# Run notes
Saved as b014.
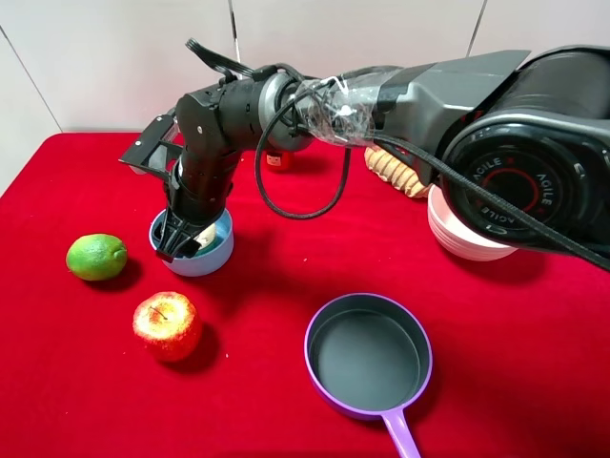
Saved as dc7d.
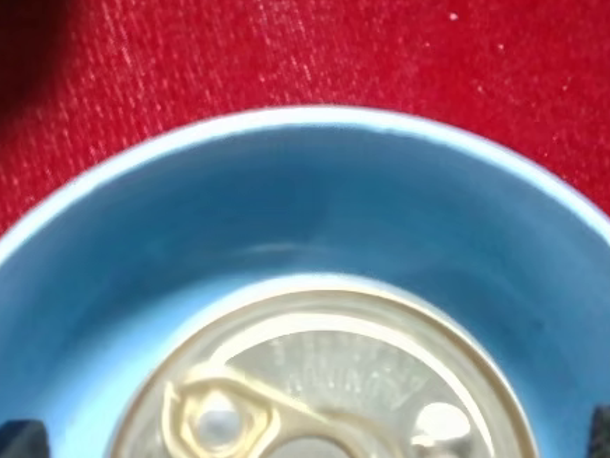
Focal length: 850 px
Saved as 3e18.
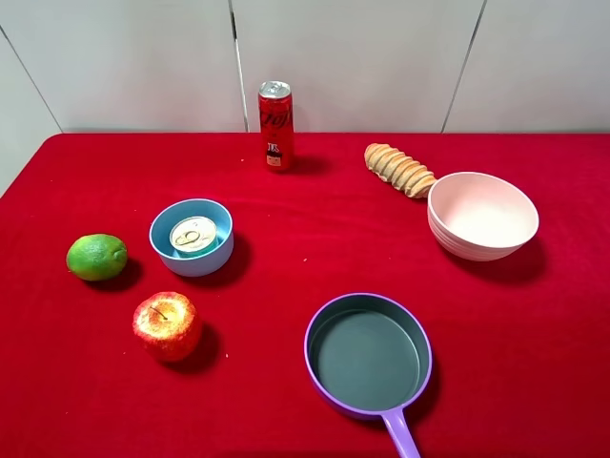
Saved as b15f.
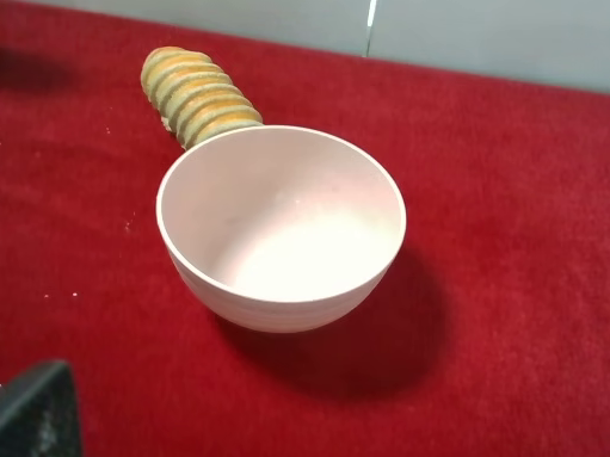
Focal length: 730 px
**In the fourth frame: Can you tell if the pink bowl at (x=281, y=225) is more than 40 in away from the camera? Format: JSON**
{"value": false}

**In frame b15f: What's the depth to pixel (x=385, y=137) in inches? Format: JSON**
{"value_in": 23.2}

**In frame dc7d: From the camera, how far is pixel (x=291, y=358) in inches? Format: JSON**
{"value_in": 5.8}

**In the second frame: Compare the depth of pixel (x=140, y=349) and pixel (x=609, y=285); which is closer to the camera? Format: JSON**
{"value": "pixel (x=609, y=285)"}

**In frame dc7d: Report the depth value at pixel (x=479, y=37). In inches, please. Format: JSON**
{"value_in": 6.7}

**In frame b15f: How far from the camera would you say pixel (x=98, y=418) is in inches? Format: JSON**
{"value_in": 15.9}

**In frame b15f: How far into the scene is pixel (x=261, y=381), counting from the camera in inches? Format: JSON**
{"value_in": 16.8}

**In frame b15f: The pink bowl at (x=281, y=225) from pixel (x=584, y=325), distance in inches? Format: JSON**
{"value_in": 8.4}

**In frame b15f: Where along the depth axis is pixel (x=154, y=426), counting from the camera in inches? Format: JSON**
{"value_in": 15.8}

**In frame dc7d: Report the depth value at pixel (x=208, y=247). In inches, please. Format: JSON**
{"value_in": 5.9}

